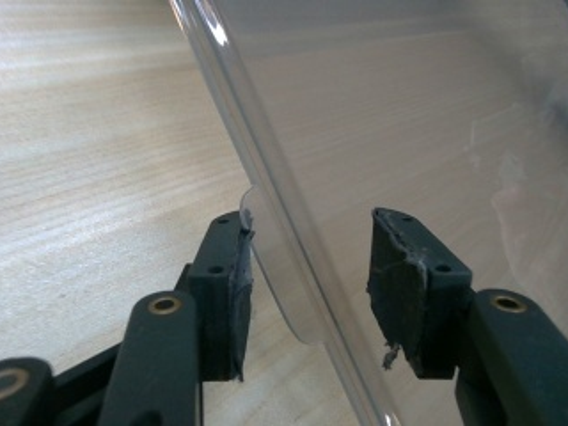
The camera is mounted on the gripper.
Looking at this photo, what's the depth of pixel (487, 210)?
[a] 10.9 cm
[b] 20.7 cm
-> b
Compute the depth of pixel (86, 389) in camera coordinates.
[a] 6.2 cm
[b] 12.0 cm
-> a
Calculate the distance from pixel (22, 68) to pixel (487, 210).
[a] 43.3 cm
[b] 21.6 cm
[c] 10.8 cm
-> b
Need depth of pixel (22, 68) from the camera.
[a] 51.5 cm
[b] 25.1 cm
[c] 105.6 cm
[d] 12.2 cm
-> d
